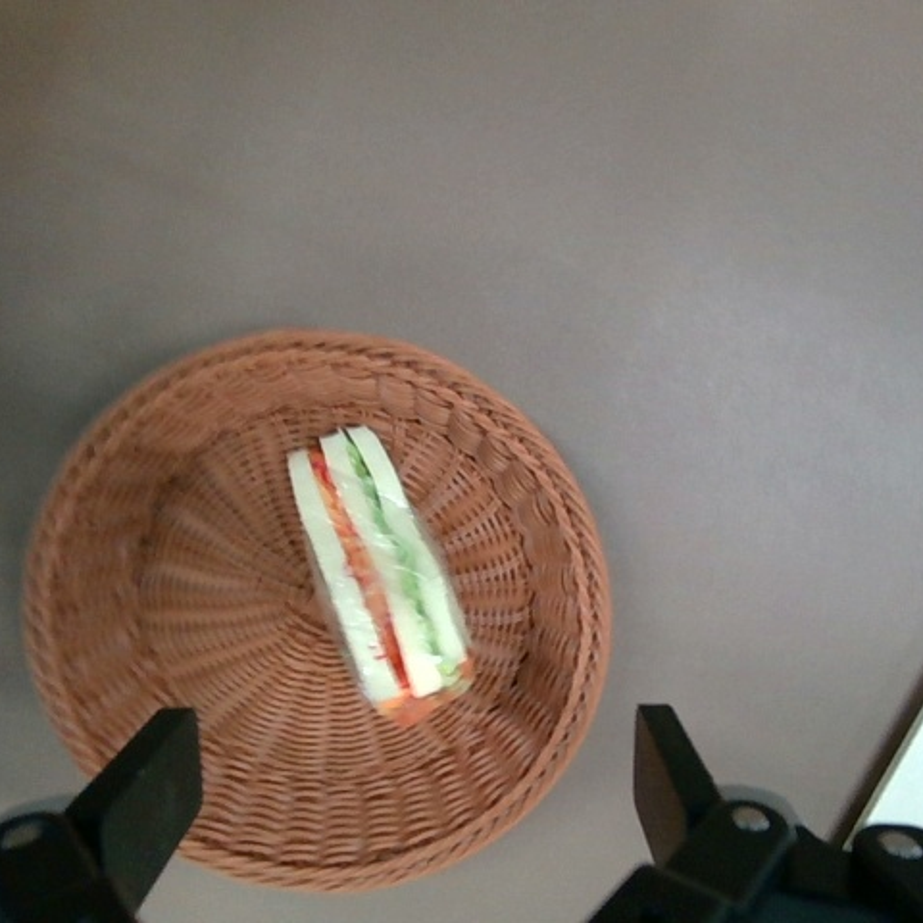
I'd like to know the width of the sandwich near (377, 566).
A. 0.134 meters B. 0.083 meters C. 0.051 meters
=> C
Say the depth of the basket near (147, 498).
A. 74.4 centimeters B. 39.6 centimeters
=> B
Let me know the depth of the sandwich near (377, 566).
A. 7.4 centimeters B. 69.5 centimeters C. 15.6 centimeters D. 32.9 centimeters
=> D
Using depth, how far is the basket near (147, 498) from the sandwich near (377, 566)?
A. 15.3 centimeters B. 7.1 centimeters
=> A
